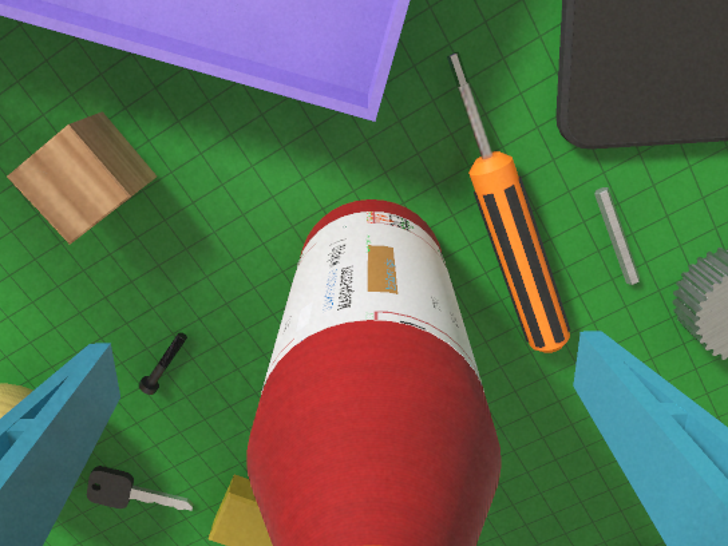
**Question:** Which has more distance from the camera: the gear at pixel (723,299) or the surface at (554,469)? Format: JSON
**Answer:** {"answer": "surface at (554,469)"}

**Question:** How far off is the bolt at pixel (161,367) from the key at pixel (125,490)? Give it in m. Format: JSON
**Answer:** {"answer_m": 0.067}

**Question:** Which of the bolt at pixel (161,367) and the block at pixel (82,175) is at the greater distance from the camera? Format: JSON
**Answer:** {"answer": "bolt"}

**Question:** Can you tell if the bottle at pixel (372,415) is more than 0.049 metres away from the camera? Format: JSON
**Answer:** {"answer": true}

**Question:** Which is the closer of the two, the screwdriver at pixel (513,233) or the key at pixel (125,490)? Format: JSON
**Answer:** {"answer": "screwdriver"}

**Question:** Let me know the depth of the surface at (633,35). Give it in m. Format: JSON
**Answer:** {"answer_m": 0.195}

**Question:** Please tell me whether the surface at (175,347) or the surface at (325,15) is farther from the camera. Format: JSON
**Answer:** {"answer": "surface at (175,347)"}

